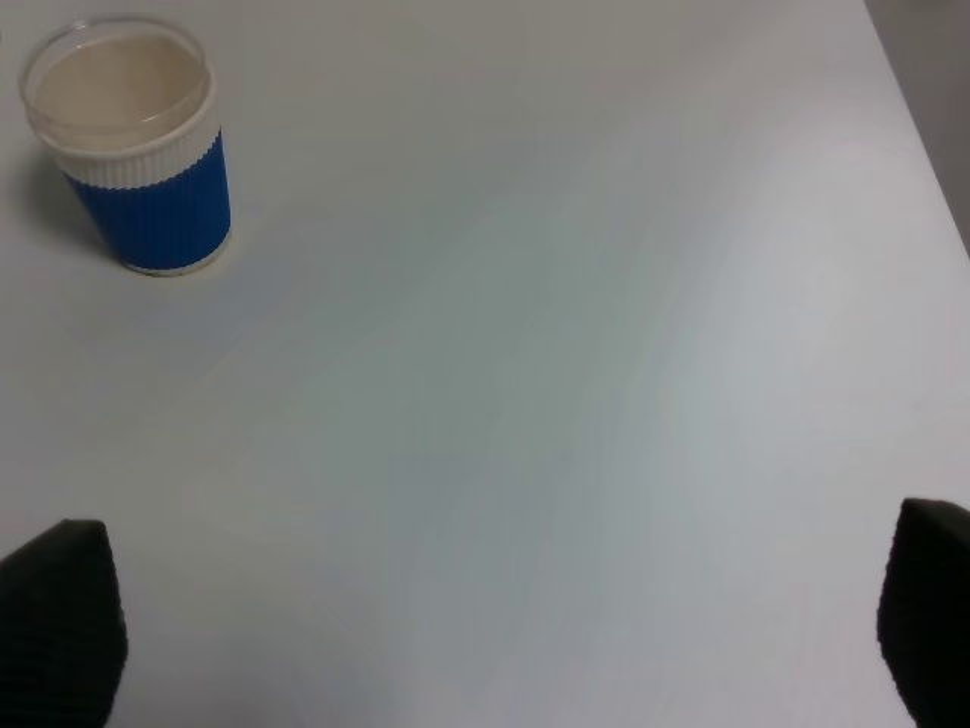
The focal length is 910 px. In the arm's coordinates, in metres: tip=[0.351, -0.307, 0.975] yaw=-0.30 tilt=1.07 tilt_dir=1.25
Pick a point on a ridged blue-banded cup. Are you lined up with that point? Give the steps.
Ridged blue-banded cup: at (118, 87)
Going straight down, the gripper lands: below the picture
Offset right in the picture ≈ -0.150 m
Offset up in the picture ≈ 0.281 m
Picture right, in the arm's axes = (cos(yaw), sin(yaw)) = (cos(-0.30), sin(-0.30)) = (0.955, -0.296)
Picture up, in the arm's axes = (-sin(yaw), cos(yaw)) = (0.296, 0.955)
Move = offset right × picture right + offset up × picture up = -0.150 × (0.955, -0.296) + 0.281 × (0.296, 0.955) = (-0.060, 0.313) m
Goal = tip + move = (0.351, -0.307) + (-0.060, 0.313) = (0.291, 0.006) m
Length of the move = √((-0.060)² + 0.313²) = 0.319 m
Lined up (within 0.02 m)? 0.319 ≥ 0.02, so no
